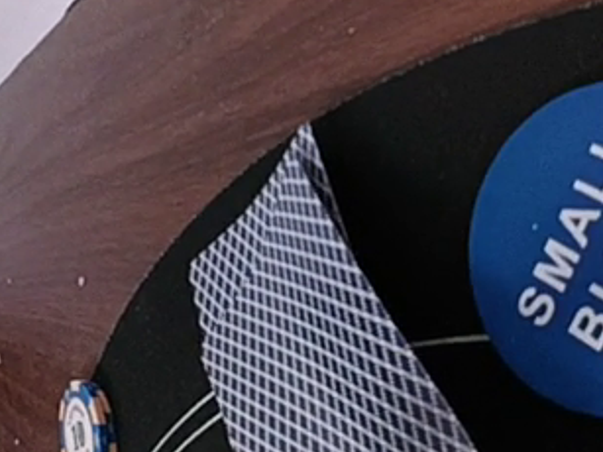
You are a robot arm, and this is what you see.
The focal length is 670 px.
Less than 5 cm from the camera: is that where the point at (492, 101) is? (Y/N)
N.

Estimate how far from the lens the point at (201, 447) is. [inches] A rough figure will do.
Looks like 7 in.

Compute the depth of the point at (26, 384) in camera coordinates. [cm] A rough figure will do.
30 cm or so.

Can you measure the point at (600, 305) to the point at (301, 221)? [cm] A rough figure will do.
About 7 cm apart.

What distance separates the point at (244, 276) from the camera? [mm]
About 153 mm from the camera.

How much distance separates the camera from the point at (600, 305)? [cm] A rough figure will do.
That's 9 cm.

